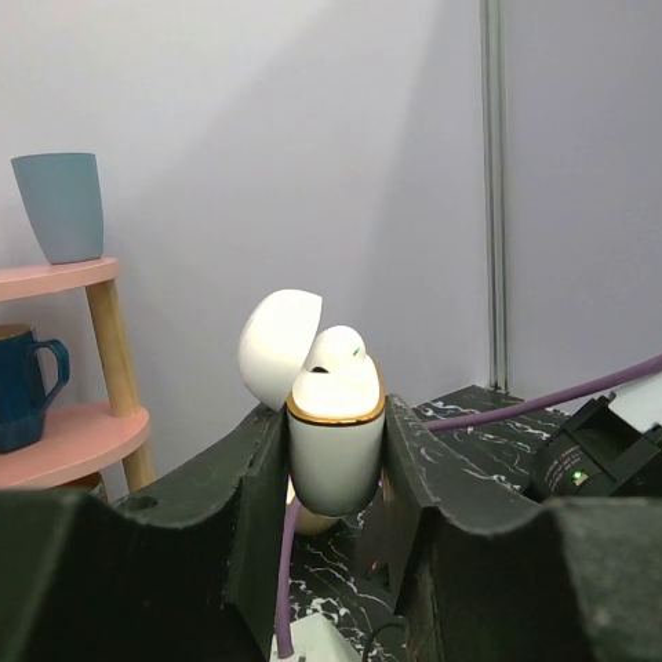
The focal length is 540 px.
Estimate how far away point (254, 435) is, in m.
0.108
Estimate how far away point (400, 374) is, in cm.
99.0
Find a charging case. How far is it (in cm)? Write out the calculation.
Location: (334, 407)
Opposite edges: (273, 294), (369, 501)
Size in the image = sqrt((369 - 273)^2 + (501 - 294)^2) = 228 px
True size ≈ 5.2 cm
Depth = focal length * true size / size in the image = 540 * 5.2 / 228 = 12.3 cm
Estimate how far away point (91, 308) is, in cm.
54.5
